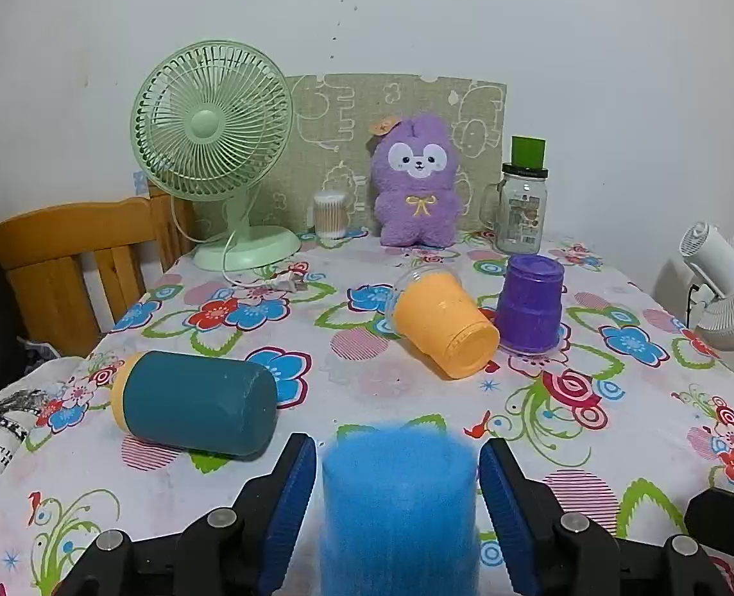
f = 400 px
the spot at pixel x=219, y=500 range from camera: 205 millimeters
the spot at pixel x=259, y=456 depth value: 239 millimeters
the spot at pixel x=339, y=339 camera distance: 371 millimeters
